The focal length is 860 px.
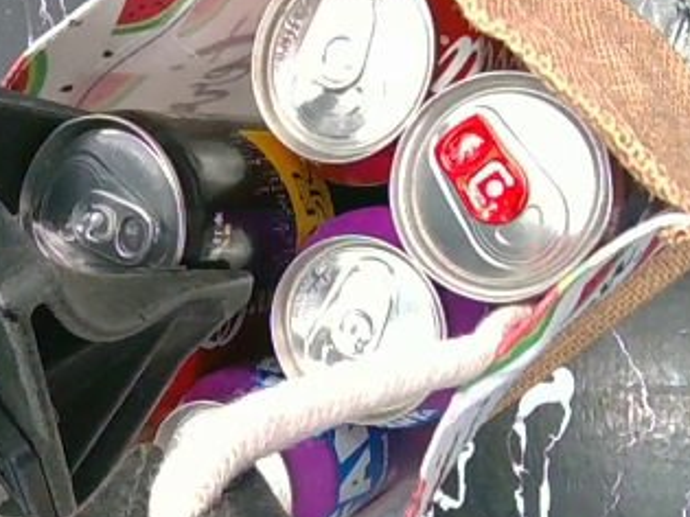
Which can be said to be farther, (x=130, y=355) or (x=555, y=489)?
(x=555, y=489)

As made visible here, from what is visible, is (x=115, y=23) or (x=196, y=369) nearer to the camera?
(x=115, y=23)

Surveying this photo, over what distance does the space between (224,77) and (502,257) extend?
12.3cm

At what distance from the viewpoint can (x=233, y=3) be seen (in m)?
0.244

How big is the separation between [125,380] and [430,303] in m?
0.081

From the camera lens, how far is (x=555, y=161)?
0.644 feet

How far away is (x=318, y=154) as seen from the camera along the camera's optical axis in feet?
0.783

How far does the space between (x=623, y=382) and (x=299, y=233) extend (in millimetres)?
145

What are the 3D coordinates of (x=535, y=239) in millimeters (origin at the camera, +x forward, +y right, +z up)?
(200, 41, 4)

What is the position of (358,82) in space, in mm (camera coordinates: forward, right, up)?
(230, 3, 45)

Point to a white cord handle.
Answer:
(340, 399)

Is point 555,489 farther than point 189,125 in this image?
Yes

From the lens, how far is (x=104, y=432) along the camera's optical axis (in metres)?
0.203

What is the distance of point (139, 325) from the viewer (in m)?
0.174

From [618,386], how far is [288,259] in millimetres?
145

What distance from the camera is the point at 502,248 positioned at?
0.204 m

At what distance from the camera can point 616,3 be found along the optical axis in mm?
303

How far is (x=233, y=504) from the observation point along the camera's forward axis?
0.115m
